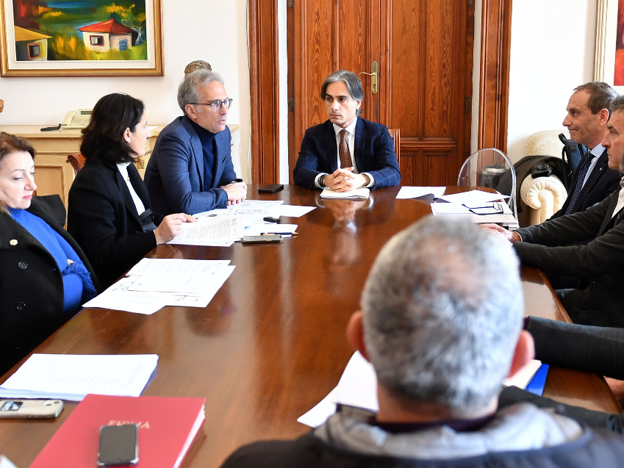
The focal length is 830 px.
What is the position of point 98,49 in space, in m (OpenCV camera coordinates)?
(-1.47, -1.26, 5.61)

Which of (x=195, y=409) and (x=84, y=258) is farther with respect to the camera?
(x=84, y=258)

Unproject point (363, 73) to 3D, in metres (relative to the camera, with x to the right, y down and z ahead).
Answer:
(0.36, -1.13, 5.81)

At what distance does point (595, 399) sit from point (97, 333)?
1.11m

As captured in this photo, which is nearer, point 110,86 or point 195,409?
point 195,409

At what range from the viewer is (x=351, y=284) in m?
2.38

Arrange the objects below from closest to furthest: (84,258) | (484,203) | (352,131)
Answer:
(84,258), (484,203), (352,131)

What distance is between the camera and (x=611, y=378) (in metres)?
1.95

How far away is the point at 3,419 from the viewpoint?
1.53 metres

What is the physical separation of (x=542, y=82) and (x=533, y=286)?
335cm

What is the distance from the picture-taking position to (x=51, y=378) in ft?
5.54

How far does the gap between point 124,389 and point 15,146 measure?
41.2 inches

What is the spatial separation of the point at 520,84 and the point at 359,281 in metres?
3.48

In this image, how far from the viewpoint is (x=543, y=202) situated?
468 centimetres

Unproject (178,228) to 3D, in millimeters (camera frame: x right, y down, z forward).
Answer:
(-470, -19, 2929)

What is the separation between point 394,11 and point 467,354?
200 inches

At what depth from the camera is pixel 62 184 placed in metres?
5.33

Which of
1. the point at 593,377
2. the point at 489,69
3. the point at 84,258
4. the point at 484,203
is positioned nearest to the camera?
the point at 593,377

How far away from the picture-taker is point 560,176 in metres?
5.23

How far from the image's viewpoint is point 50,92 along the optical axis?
5733 mm

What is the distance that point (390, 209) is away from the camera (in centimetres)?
352

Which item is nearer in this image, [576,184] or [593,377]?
[593,377]

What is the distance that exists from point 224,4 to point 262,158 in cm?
107
